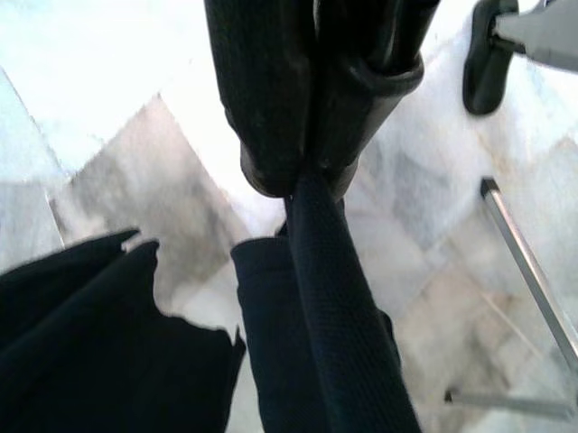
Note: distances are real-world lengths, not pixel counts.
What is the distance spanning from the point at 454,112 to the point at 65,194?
72.4 cm

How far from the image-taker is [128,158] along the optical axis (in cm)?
64.9

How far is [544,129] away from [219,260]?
0.64m

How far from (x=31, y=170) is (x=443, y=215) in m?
0.77

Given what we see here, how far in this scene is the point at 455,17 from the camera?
1.935 feet

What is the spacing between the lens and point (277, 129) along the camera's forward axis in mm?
63

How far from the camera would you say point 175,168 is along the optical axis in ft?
2.14

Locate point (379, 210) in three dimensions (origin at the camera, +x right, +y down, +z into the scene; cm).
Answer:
(16.7, -2.9, 66.3)

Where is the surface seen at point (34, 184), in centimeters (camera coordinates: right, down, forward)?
(-47.7, -7.9, 66.4)

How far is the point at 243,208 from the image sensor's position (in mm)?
667

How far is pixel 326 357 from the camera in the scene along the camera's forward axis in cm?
6.0

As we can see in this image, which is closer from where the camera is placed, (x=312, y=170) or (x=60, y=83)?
(x=312, y=170)

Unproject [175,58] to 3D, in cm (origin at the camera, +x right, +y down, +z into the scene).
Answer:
(-19.6, -29.0, 61.1)

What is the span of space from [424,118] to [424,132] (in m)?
0.02

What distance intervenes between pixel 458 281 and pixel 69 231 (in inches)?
29.72

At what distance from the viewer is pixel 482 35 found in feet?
1.91

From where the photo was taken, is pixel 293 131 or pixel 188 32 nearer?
pixel 293 131

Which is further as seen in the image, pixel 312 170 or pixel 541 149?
pixel 541 149

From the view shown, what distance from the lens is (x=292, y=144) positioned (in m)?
0.07

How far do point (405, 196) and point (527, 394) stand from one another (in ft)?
1.67

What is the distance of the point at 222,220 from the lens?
67.1 cm
